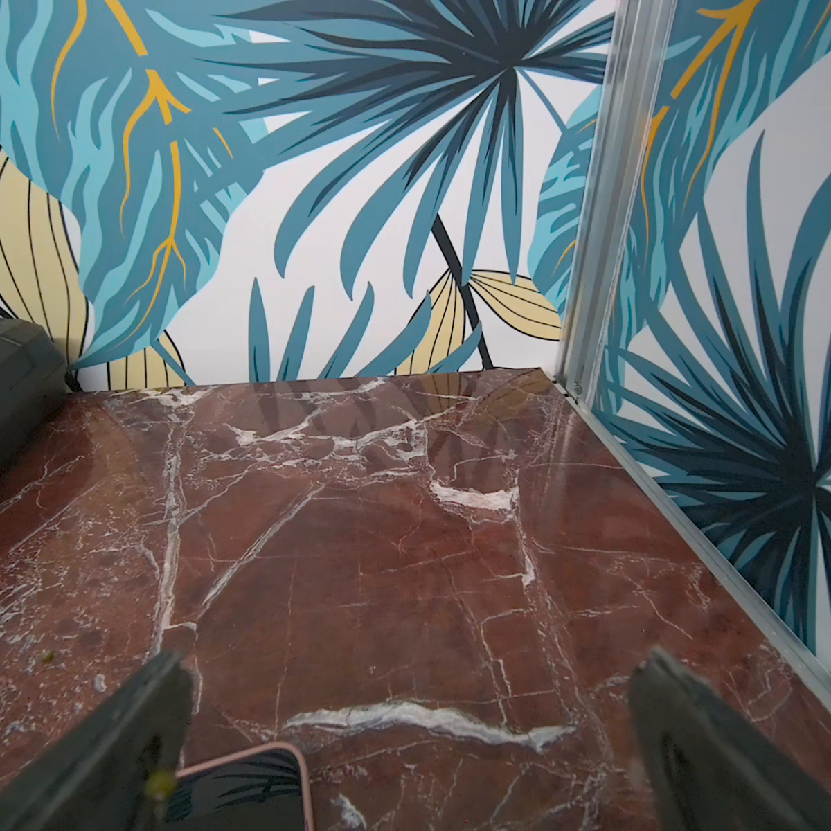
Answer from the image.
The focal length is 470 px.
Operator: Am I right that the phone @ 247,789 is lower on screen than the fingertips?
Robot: Yes
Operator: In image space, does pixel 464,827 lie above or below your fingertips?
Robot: Below
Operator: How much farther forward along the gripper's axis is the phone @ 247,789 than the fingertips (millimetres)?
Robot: 39 millimetres
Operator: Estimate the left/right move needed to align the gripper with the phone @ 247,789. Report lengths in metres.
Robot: Left 0.064 metres
